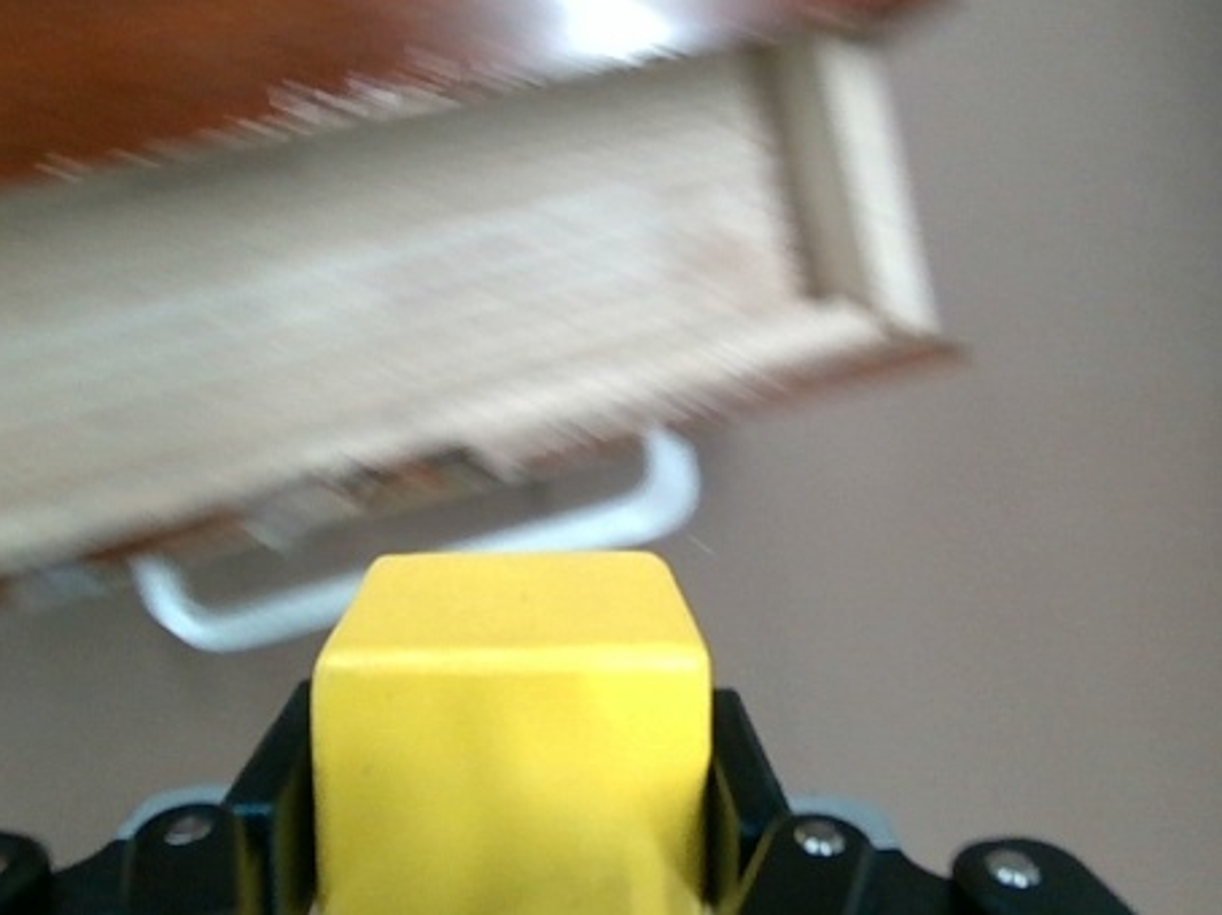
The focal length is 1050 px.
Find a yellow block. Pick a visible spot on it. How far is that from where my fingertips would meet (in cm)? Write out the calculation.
Where the fingertips would meet: at (527, 741), depth ≈ 16.4 cm
Yellow block: at (510, 701), depth ≈ 13.2 cm
Forward = object depth - fingertip depth = 13.2 - 16.4 = -3.2 cm
Right of the fingertips ≈ 0.0 cm
Down from the fingertips ≈ -1.7 cm
Straight-line distance = √(forward² + right² + down²) = √((-3.2)² + 0.0² + (-1.7)²) = 3.6 cm
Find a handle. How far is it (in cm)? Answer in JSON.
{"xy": [639, 518], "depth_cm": 34.7}
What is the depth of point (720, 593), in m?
0.497
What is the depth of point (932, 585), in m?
0.515
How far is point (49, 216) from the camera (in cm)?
33.5
